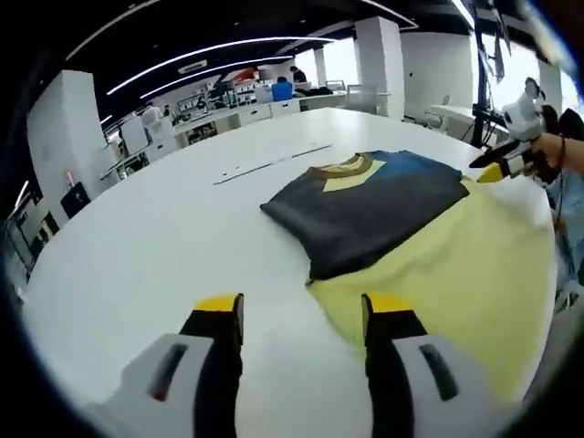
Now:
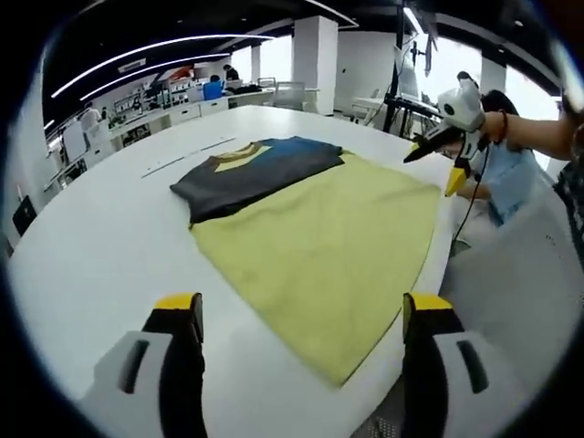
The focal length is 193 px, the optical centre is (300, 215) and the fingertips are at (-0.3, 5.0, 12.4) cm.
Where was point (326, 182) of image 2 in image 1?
[462, 220]
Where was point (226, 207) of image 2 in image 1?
[363, 258]
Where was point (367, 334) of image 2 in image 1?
out of view
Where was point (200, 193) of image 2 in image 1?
[313, 227]
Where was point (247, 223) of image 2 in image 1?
[396, 282]
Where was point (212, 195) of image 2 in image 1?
[333, 233]
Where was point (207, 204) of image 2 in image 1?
[336, 251]
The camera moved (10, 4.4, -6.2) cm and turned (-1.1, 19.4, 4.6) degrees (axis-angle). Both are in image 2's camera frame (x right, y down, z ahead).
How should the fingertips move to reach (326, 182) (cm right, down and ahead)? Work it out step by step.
Match in image 1: (462, 220)
Lens distortion: too large to triangulate
Depth ≈ 31.7 cm
Right of the camera = (x - centre x) * depth / focal length = (326 - 300) * 31.7 / 193 = 4.3 cm
Down from the camera = (y - centre y) * depth / focal length = (182 - 215) * 31.7 / 193 = -5.4 cm
Offset = (right, down, depth) - fingertips = (4.3, -5.4, 31.7) - (-0.3, 5.0, 12.4) = (4.6, -10.4, 19.3) cm
Is that point where the fingertips would close? no
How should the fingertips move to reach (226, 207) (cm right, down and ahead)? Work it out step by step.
Match in image 1: (363, 258)
Lens distortion: too large to triangulate
Depth ≈ 24.4 cm
Right of the camera ≈ -9.9 cm
Down from the camera ≈ -1.0 cm
Offset = (right, down, depth) - fingertips = (-9.9, -1.0, 24.4) - (-0.3, 5.0, 12.4) = (-9.6, -6.0, 12.0) cm
Is that point where the fingertips would close? no
